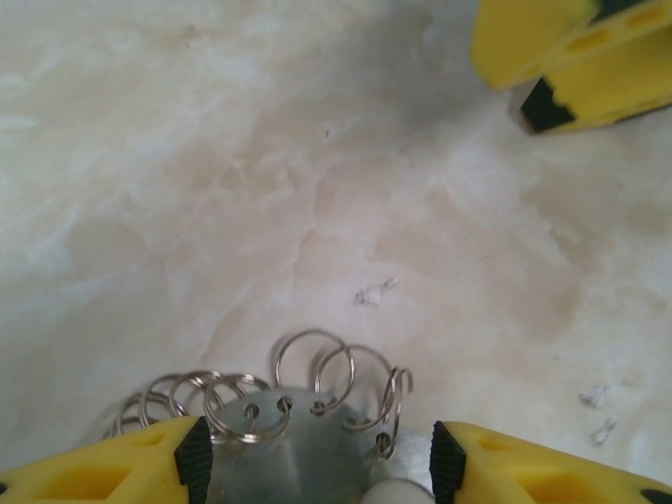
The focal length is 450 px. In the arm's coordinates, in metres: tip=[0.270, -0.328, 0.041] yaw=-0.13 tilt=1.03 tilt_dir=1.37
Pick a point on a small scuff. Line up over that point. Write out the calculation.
Small scuff: at (369, 296)
Where the gripper would land: (309, 466)
Gap right in the picture ~ 0.019 m
Gap up in the picture ~ 0.051 m
Picture right, in the arm's axes = (cos(yaw), sin(yaw)) = (cos(-0.13), sin(-0.13)) = (0.992, -0.130)
Picture up, in the arm's axes = (-sin(yaw), cos(yaw)) = (0.130, 0.992)
Move = gap right * picture right + gap up * picture up = 0.019 * (0.992, -0.130) + 0.051 * (0.130, 0.992) = (0.025, 0.048) m
New position = tip + move = (0.270, -0.328) + (0.025, 0.048) = (0.295, -0.280) m
Distance to move = sqrt(0.025**2 + 0.048**2) = 0.054 m
Lined up before the move (within 0.02 m)? 0.054 >= 0.02, so no
